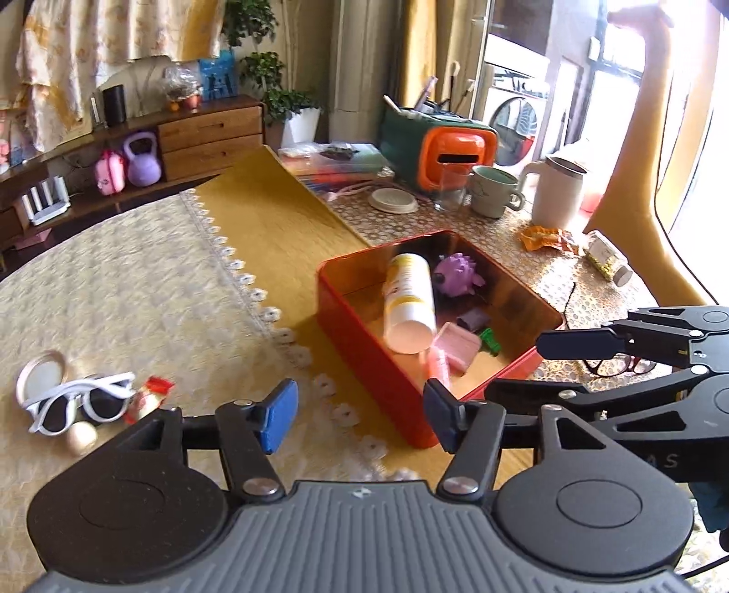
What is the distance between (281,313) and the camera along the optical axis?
0.355 meters

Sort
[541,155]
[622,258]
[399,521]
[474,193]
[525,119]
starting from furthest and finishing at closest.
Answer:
[541,155]
[525,119]
[474,193]
[622,258]
[399,521]

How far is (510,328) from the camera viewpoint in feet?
1.166

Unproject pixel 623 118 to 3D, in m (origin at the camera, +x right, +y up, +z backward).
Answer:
(2.075, 1.460, -1.785)

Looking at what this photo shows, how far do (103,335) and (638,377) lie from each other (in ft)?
2.107

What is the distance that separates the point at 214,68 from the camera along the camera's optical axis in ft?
4.454

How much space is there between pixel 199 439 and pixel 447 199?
559 mm

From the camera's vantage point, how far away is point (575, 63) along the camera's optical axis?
1696 millimetres

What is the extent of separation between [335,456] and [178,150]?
5.191 ft

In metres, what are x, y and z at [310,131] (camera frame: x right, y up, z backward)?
(-0.264, 0.908, -1.628)

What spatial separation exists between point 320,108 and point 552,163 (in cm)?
152.2

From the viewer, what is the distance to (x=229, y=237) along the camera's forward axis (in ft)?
1.498

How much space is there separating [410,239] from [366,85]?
59.34 inches

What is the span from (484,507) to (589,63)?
313.8 centimetres

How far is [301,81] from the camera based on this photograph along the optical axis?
1.523 metres

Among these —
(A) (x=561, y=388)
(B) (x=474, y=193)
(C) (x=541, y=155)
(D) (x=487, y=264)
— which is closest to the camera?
(A) (x=561, y=388)

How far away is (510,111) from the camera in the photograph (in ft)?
5.647

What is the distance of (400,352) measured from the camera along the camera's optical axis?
313 millimetres

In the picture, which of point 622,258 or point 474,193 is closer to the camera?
point 622,258

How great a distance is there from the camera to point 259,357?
309 millimetres

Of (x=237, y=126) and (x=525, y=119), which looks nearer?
(x=237, y=126)

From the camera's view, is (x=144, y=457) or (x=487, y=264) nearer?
(x=144, y=457)

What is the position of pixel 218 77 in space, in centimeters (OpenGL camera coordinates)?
(-75.7, 120.7, -141.0)
